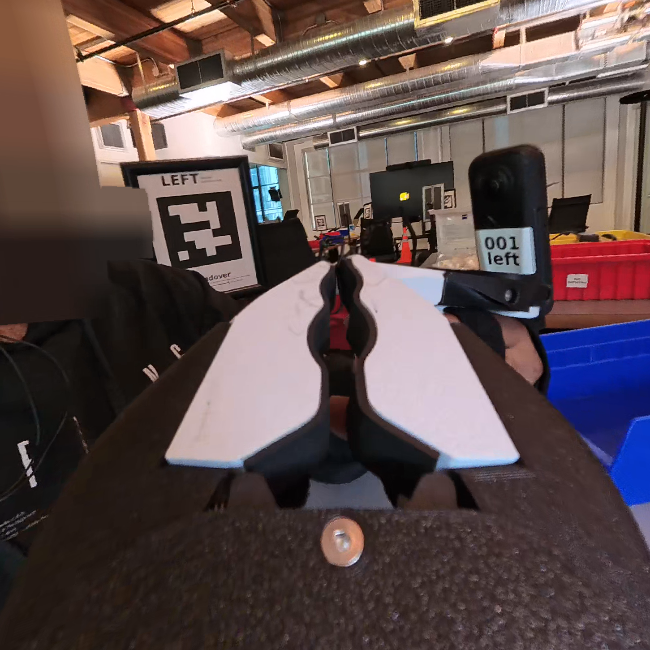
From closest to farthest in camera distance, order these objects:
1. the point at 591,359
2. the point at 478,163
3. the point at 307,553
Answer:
the point at 307,553 → the point at 478,163 → the point at 591,359

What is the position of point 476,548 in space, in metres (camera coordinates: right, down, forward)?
(0.021, 0.030, 0.051)

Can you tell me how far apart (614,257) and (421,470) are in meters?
0.92

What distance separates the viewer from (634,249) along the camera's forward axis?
91.0cm

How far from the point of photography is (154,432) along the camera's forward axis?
0.07 m

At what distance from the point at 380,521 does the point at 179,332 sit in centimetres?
41.6

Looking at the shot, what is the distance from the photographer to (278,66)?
11.745 feet

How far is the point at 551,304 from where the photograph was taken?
0.23 meters

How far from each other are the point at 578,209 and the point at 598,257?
148.73 inches

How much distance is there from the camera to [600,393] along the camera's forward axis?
53.0cm

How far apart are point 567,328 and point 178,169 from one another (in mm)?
863

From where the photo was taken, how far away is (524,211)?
8.25 inches

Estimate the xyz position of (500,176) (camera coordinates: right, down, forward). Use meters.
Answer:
(0.110, -0.094, 0.213)

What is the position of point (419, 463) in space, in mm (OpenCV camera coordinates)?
(17, 24, 67)

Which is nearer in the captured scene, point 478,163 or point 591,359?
point 478,163

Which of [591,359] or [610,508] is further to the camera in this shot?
[591,359]

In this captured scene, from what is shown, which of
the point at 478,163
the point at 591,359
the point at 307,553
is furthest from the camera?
the point at 591,359

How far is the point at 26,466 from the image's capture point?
0.29 m

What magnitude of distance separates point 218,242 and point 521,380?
2.590 feet

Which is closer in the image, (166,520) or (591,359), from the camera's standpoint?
(166,520)

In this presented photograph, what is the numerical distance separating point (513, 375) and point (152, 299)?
42.4cm

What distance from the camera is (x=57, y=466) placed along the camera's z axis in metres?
0.30

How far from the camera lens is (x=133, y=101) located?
4292mm
